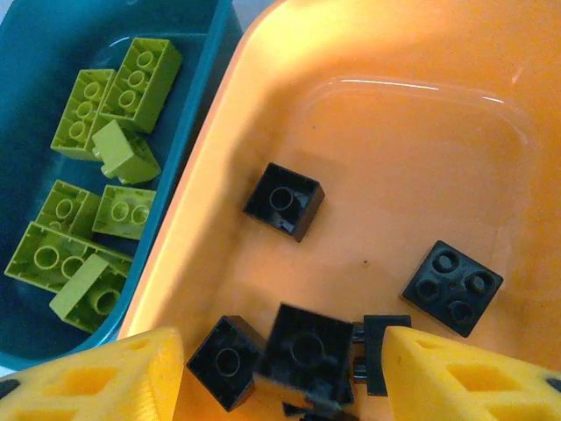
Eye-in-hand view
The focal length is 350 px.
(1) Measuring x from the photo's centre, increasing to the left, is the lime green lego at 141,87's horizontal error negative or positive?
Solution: Positive.
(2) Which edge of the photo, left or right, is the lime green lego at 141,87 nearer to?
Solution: Left.
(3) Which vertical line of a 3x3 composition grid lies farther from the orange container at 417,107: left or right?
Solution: Left.
